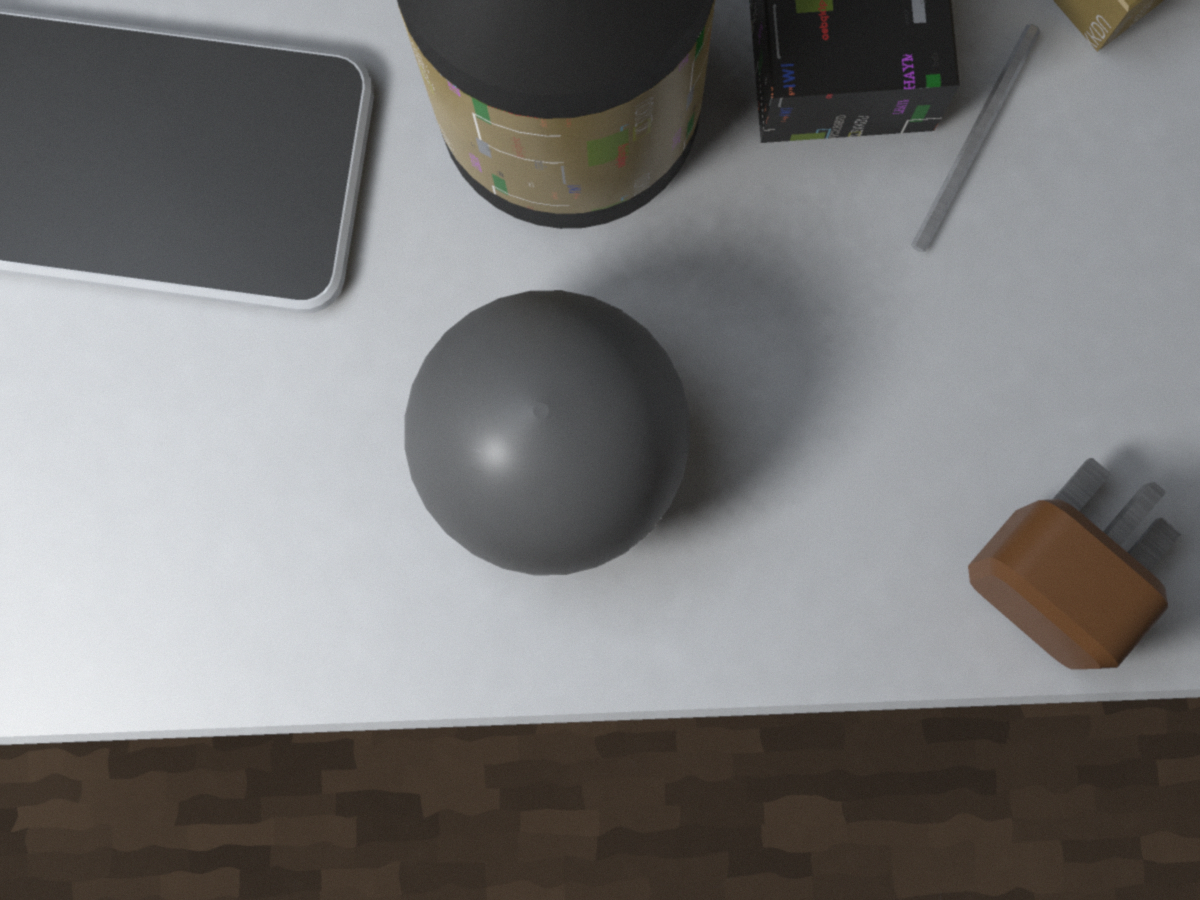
Operator: Tell me how far into the scene the ball located at (547, 432) sits, measured from the camera. A rough figure will do.
Robot: ~38 cm.
Operator: Give the depth of pixel (501, 324) relative to the camera. A rough figure will do.
Robot: ~39 cm.
Operator: What distance separates the plug located at (1078, 573) from the camera? A rough figure will do.
Robot: ~40 cm.
